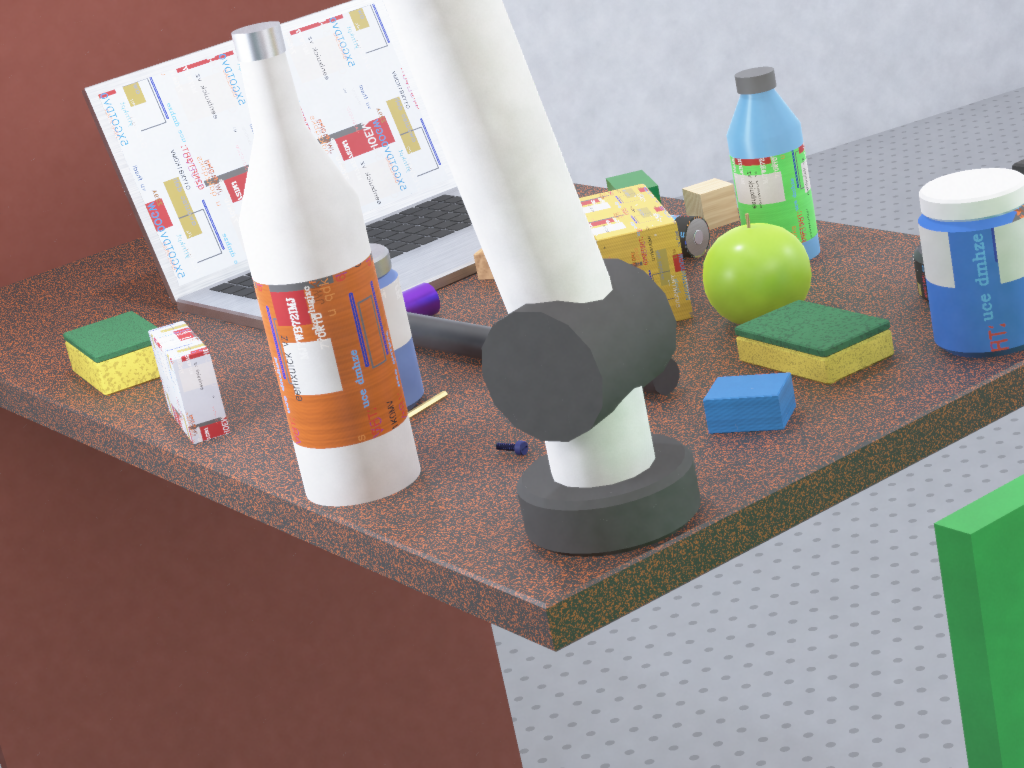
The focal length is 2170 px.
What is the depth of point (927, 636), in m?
2.77
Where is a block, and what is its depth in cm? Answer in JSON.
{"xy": [749, 403], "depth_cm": 135.1}
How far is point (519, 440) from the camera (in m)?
1.42
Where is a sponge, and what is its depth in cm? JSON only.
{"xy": [113, 353], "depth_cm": 167.8}
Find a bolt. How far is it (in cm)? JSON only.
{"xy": [515, 447], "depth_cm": 139.4}
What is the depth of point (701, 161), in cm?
493.8
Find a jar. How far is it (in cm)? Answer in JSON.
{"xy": [975, 260], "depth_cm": 137.0}
